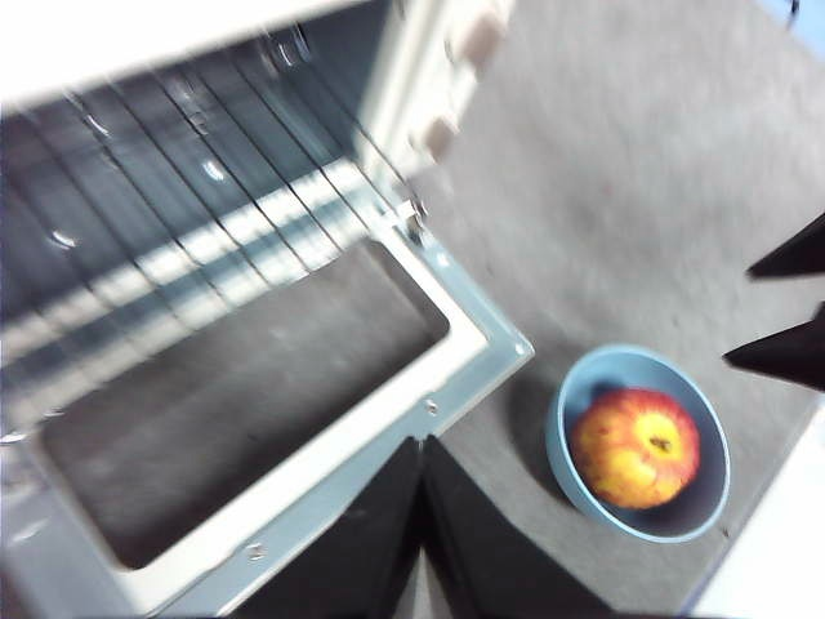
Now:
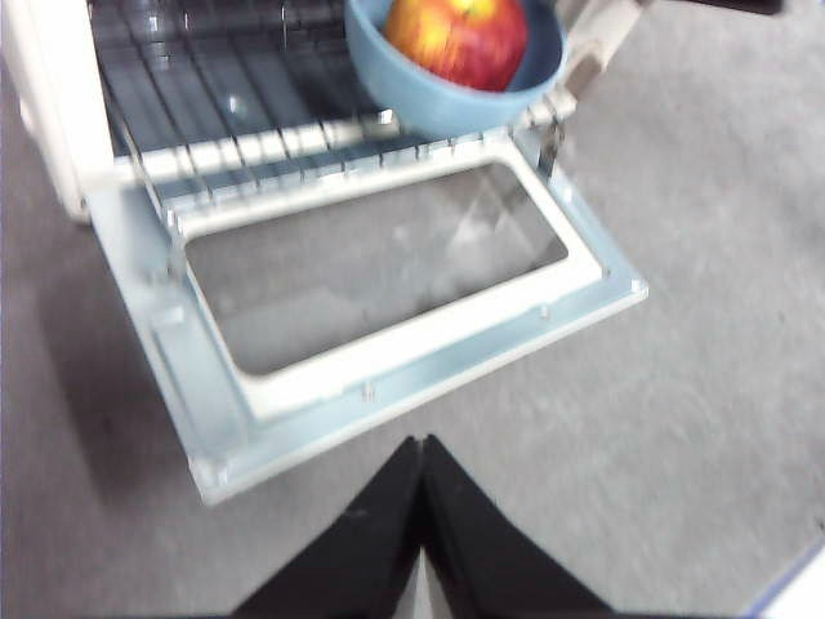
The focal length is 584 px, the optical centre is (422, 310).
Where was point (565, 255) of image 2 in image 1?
[447, 330]
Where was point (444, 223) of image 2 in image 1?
[326, 308]
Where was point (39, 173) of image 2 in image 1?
out of view
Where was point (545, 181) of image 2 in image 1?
[418, 250]
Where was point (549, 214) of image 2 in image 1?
[427, 286]
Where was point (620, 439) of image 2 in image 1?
[527, 496]
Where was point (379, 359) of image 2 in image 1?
[264, 507]
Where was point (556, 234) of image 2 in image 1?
[436, 306]
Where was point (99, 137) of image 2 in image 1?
out of view
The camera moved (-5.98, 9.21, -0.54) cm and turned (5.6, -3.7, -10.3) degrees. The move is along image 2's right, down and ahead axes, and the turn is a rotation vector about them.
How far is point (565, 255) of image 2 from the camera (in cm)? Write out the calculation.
Same point in image 1: (447, 330)
Lens distortion: small
Without the rotation = (447, 330) rotated by (-5.6, 3.7, 10.3) degrees = (476, 395)
Disparity in y = 395 - 255 = 140 px
Pixels from centre = 395 - 310 = 85 px
Depth = (focal length · move down - pixels from centre · move ahead) / disparity = (584 · 9.21 - 85 · (-0.54)) / 140 = (5378.64 - (-45.9)) / 140 = 5424.54 / 140 = 38.7 cm
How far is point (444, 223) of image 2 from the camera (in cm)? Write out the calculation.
Same point in image 1: (326, 308)
Lens distortion: small
Without the rotation = (326, 308) rotated by (-5.6, 3.7, 10.3) degrees = (361, 351)
Disparity in y = 351 - 223 = 128 px
Pixels from centre = 351 - 310 = 41 px
Depth = (focal length · move down - pixels from centre · move ahead) / disparity = (584 · 9.21 - 41 · (-0.54)) / 128 = (5378.64 - (-22.14)) / 128 = 5400.78 / 128 = 42.2 cm
